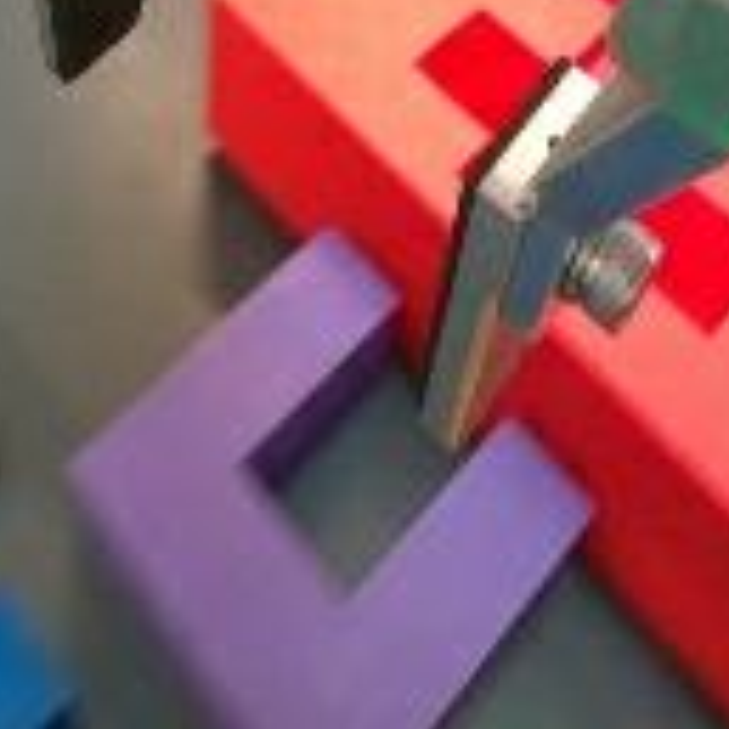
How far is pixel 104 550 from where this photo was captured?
0.785 ft

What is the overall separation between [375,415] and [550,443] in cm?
5.4

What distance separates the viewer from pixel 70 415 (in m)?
0.265

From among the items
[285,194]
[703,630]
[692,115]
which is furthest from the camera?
[285,194]

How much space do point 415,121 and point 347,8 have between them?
0.041 metres

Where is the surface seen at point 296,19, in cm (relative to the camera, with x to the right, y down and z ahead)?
(-2.2, -8.1, 27.8)

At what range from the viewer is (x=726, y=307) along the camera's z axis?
27.6 cm

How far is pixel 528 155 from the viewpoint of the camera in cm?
11.6

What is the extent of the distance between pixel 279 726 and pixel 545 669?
86mm

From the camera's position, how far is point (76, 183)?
307 millimetres

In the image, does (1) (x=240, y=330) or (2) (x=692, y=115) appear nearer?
(2) (x=692, y=115)

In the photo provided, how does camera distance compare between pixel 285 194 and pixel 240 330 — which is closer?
pixel 240 330

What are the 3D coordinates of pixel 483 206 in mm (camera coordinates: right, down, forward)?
(14, -15, 115)

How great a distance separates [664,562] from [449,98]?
0.406 ft

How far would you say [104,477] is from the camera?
22.6cm

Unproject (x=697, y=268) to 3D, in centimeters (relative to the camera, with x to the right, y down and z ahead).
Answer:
(9.7, -2.1, 28.0)

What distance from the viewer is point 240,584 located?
219mm

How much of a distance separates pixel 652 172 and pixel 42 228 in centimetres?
23.9

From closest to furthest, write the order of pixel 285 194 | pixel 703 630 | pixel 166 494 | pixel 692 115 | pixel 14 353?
pixel 692 115 → pixel 166 494 → pixel 703 630 → pixel 14 353 → pixel 285 194

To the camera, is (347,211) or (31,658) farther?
(347,211)

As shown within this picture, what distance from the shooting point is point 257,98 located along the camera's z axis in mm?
289

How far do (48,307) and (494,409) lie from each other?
0.145m

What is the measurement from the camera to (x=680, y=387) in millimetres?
238
